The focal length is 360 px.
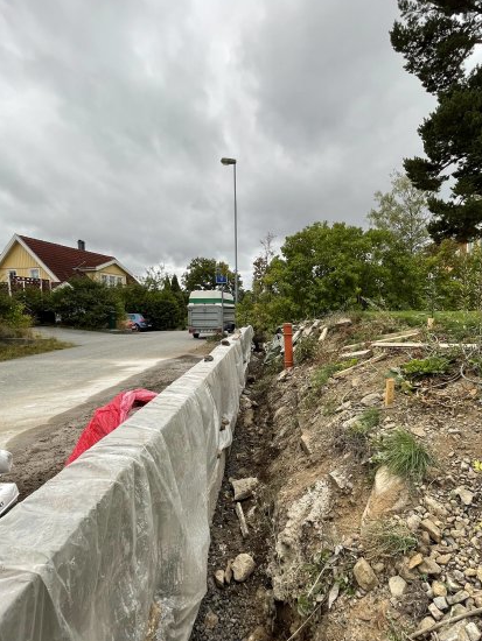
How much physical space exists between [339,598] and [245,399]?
16.2ft

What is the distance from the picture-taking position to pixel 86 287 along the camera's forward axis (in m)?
28.9

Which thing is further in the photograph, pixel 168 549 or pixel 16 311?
pixel 16 311

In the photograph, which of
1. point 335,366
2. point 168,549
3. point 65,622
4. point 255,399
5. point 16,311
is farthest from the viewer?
point 16,311

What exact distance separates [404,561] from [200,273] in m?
56.2

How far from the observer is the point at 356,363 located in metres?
5.45

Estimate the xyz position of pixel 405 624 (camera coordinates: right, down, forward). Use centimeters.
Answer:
(87, 161, 179)

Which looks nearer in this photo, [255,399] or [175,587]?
[175,587]

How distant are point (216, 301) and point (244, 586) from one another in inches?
657

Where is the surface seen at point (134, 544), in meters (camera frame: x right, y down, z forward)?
(-0.54, 1.16, 1.85)

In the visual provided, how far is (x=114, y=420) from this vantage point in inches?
139

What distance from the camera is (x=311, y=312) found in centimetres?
1046

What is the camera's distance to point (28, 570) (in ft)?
3.93

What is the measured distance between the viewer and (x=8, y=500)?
9.87 feet

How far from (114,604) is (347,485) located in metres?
1.96

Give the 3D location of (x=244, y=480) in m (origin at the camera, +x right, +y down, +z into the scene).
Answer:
(0.05, 1.86, 4.13)

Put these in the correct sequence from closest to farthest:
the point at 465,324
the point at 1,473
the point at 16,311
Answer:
the point at 1,473, the point at 465,324, the point at 16,311

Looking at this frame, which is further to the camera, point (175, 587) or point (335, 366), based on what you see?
point (335, 366)

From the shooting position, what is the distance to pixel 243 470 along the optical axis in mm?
4635

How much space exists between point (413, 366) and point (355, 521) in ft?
6.85

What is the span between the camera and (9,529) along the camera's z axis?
1428mm

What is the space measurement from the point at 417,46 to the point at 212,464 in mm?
18135

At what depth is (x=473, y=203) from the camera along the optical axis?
46.2ft
